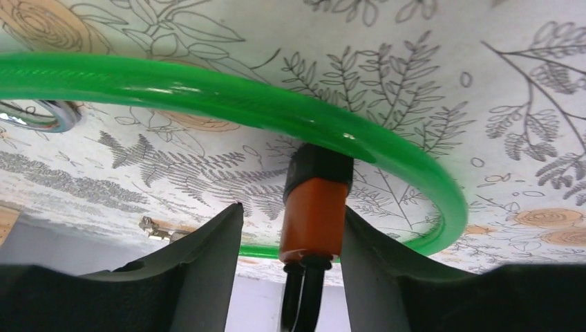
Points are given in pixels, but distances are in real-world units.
- Judging from the image, how far is point column 532, row 54 from point column 475, row 108?
- Approx. 2.0 cm.
- point column 475, row 108 vs point column 210, row 165, which is further away
- Point column 210, row 165.
- How far away does point column 307, row 89 sit from the point where this was shot?
- Approx. 8.8 cm.
- hey which is further back, point column 273, row 174 or point column 506, row 171
- Point column 273, row 174.
- Is point column 126, row 183 at a shallower depth than point column 532, row 54? Write 1 for yes and 0 for no.
- 0
